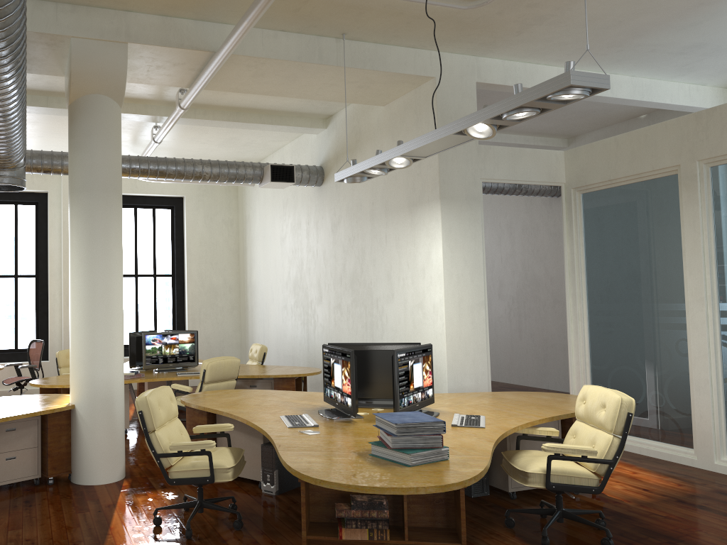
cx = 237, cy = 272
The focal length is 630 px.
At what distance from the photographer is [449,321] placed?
6.88m

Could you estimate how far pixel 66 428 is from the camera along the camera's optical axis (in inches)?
236

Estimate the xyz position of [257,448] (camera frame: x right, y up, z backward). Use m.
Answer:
(0.18, -1.58, -5.67)

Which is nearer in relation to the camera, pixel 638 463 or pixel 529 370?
pixel 638 463

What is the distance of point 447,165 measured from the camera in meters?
6.99

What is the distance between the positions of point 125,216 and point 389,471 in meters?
18.1

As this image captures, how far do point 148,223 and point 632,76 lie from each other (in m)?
15.4

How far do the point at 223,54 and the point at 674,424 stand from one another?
5.80m

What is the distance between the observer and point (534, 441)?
5271 millimetres

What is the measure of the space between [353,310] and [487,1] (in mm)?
4301

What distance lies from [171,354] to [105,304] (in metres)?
3.02

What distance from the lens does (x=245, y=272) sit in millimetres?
13101

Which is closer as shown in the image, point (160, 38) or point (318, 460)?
point (318, 460)

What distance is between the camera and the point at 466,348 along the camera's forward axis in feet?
22.8

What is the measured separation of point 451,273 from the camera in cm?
692

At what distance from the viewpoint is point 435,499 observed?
3557mm

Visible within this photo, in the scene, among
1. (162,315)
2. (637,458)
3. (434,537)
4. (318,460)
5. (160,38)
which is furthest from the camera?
(162,315)

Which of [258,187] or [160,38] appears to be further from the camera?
[258,187]

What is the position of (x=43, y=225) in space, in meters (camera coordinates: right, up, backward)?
(-3.83, 0.93, -12.41)

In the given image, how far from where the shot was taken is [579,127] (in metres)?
10.3

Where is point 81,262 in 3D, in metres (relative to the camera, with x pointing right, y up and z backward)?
(-1.49, 0.10, -6.00)

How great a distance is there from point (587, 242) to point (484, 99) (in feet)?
8.51

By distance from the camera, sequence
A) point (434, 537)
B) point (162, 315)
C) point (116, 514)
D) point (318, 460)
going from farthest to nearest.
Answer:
point (162, 315) > point (116, 514) > point (318, 460) > point (434, 537)
